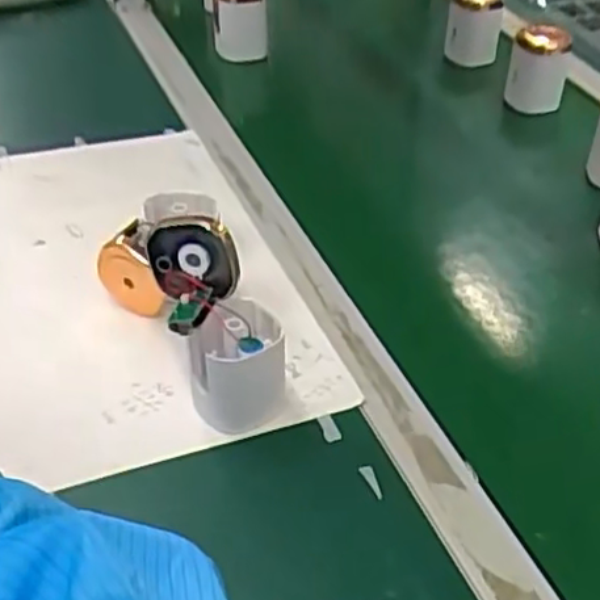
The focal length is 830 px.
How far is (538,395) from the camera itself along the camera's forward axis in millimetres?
745

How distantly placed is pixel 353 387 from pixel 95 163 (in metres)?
0.373

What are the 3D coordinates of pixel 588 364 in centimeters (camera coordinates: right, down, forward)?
(25.9, 5.8, 71.7)

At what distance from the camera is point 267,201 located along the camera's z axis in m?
0.746

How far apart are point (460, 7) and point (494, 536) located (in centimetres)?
68.8

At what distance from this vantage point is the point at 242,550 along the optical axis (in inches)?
21.19

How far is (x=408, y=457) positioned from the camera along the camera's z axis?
0.513 meters

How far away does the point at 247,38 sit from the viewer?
1.064 metres

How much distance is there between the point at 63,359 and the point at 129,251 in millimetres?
120

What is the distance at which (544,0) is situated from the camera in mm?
1146

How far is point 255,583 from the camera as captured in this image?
541 millimetres

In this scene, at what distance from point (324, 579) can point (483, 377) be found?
1.013ft

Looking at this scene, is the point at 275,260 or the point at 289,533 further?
the point at 275,260

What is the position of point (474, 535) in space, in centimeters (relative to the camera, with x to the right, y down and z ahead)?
(10.3, 13.8, 46.5)

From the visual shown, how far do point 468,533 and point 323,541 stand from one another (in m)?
0.106

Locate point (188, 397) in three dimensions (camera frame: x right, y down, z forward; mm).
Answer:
(-71, 65, 540)

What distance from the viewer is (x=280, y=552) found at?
0.536 m

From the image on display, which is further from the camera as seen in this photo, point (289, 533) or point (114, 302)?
point (114, 302)

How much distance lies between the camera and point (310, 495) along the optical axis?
1.723 feet
